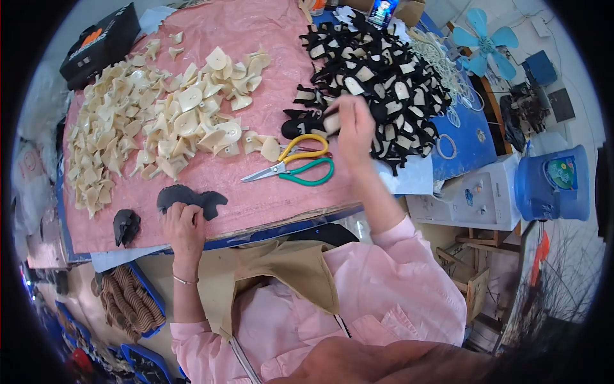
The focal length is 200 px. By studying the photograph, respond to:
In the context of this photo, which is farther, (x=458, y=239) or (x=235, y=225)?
(x=458, y=239)

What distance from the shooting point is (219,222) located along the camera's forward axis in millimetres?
379

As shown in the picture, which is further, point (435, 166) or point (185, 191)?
point (435, 166)

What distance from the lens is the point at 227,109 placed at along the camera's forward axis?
15.46 inches

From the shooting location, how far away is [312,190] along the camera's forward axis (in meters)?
0.414

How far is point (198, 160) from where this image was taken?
380 millimetres

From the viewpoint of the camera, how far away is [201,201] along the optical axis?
350 millimetres

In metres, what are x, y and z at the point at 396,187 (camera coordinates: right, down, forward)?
(0.207, -0.010, 0.443)

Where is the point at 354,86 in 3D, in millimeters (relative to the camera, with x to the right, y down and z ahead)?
(89, -216, 355)

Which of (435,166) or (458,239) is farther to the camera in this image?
(458,239)

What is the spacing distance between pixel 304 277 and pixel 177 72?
567 millimetres

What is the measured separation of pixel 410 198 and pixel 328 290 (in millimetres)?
1018

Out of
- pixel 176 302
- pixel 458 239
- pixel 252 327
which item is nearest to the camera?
pixel 252 327

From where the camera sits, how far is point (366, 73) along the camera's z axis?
351 mm

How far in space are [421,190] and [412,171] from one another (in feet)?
0.193

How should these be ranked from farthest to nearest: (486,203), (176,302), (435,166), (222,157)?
(486,203)
(435,166)
(222,157)
(176,302)

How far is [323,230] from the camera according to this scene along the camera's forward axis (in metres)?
0.508

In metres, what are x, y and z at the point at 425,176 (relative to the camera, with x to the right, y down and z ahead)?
(0.307, -0.043, 0.463)

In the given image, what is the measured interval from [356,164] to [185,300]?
39.8 centimetres

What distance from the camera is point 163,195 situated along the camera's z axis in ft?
1.011

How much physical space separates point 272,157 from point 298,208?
11.9 cm

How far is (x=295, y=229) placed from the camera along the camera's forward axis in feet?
1.618

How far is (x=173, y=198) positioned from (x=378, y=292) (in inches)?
15.37
